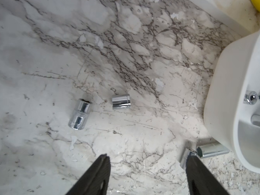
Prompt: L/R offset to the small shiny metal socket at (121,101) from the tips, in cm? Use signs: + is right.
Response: -2.9

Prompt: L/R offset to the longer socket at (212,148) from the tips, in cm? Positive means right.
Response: 9.4

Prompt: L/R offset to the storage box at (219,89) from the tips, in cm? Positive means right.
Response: 9.0

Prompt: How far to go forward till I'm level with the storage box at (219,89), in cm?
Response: 8.2

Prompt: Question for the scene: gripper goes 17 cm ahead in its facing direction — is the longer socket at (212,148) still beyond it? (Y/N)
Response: N

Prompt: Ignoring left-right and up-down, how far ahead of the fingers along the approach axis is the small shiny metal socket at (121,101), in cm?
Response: 6.4

